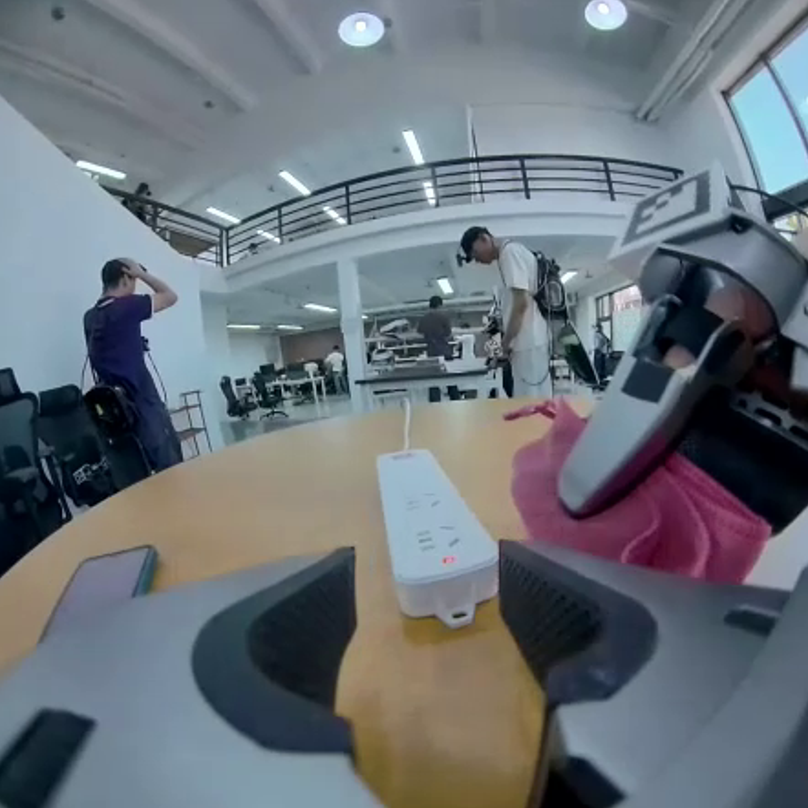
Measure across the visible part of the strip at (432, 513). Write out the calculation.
Real size ≈ 5.1 cm
Opposite edges: (384, 522), (469, 508)
Size in pixels = sqrt((469 - 384)^2 + (522 - 508)^2) = 86 px
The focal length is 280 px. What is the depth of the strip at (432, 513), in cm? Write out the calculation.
Depth = focal length * real size / size in pixels = 280 * 5.1 / 86 = 16.6 cm
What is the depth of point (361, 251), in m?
3.020
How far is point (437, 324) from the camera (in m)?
2.974
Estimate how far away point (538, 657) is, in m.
0.063
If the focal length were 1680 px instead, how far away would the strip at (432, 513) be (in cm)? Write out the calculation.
Depth = focal length * real size / size in pixels = 1680 * 5.1 / 86 = 99.6 cm
